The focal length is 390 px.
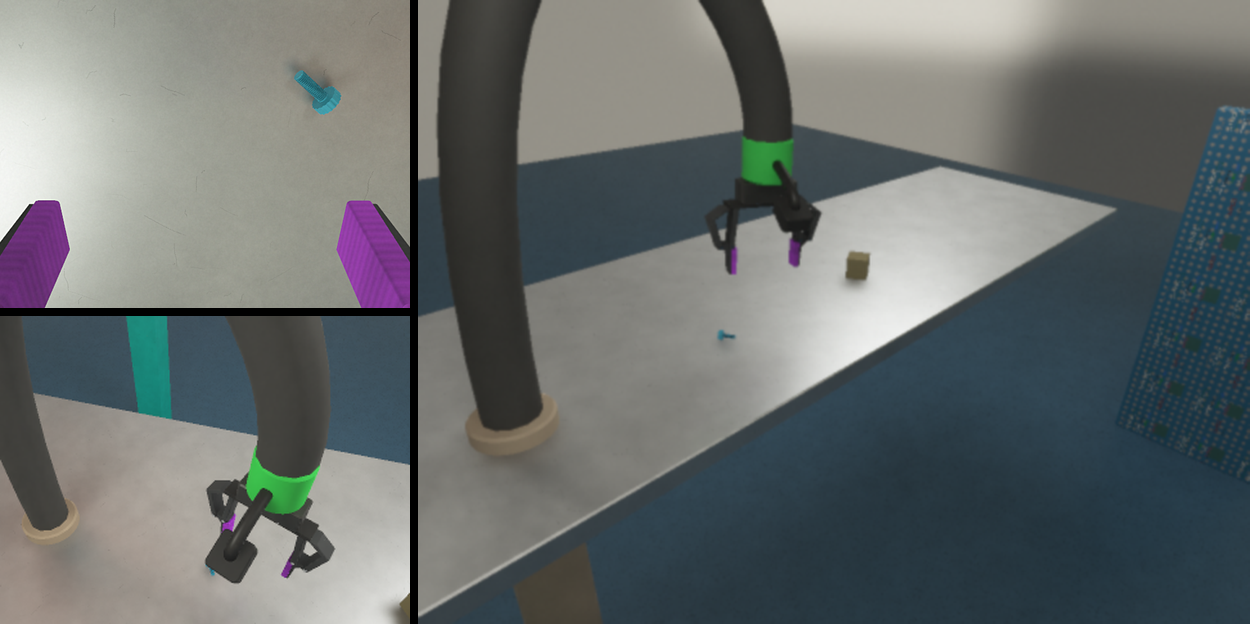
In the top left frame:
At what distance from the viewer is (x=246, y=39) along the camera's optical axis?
0.187m

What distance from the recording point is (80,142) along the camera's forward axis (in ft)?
0.686

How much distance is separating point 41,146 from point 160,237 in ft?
0.295

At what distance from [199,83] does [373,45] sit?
8.8 cm

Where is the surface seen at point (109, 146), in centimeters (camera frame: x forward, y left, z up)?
(21.1, 5.2, 0.4)

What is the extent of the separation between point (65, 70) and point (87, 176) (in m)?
0.062

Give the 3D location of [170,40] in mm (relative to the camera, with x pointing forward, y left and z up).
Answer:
(185, 17, 54)

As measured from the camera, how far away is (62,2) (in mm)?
174

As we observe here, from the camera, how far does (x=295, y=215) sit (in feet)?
0.792

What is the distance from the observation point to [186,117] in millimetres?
205

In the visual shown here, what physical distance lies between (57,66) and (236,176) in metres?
0.113

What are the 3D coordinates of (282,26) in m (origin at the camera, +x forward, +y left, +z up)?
(0.185, -0.037, 0.061)

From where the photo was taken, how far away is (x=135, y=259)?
252 mm

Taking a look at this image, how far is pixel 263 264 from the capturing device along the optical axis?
10.26 inches

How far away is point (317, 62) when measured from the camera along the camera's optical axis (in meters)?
0.194

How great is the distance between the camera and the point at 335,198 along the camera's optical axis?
0.776 feet

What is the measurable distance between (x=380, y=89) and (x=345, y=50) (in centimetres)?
3.1

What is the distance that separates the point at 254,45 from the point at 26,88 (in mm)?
115

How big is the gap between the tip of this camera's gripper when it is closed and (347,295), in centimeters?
20.8
